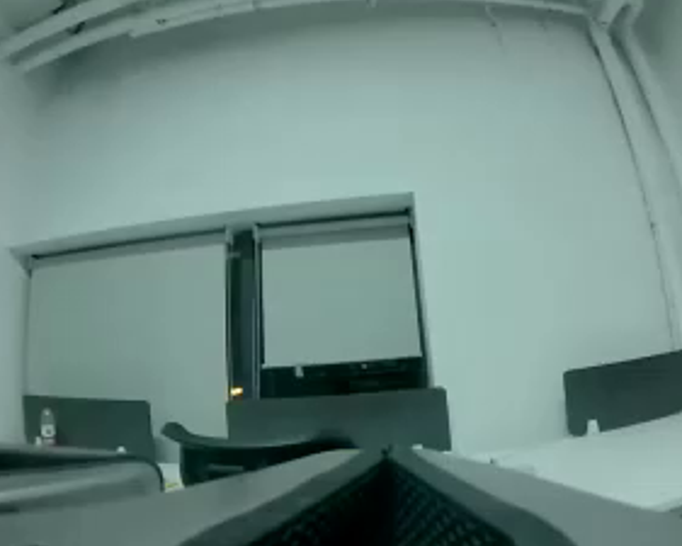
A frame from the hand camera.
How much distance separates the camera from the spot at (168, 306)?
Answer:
The camera is 165.4 centimetres from the spot at (168, 306).
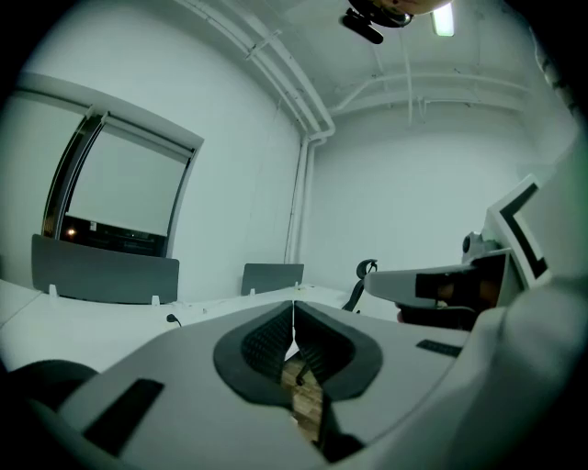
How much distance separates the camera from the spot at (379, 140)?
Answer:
The camera is 151.5 centimetres from the spot at (379, 140).
